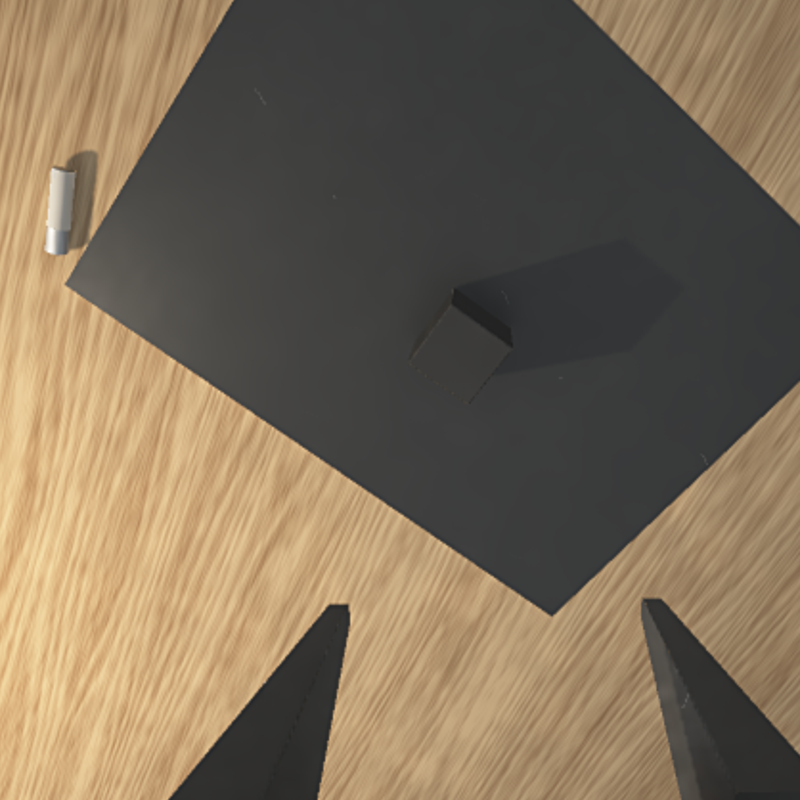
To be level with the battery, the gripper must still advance 24 cm.
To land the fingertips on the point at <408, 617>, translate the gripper 6 cm left, 21 cm down and 24 cm forward.
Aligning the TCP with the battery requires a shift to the left.
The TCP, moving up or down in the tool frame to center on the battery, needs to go 6 cm up.
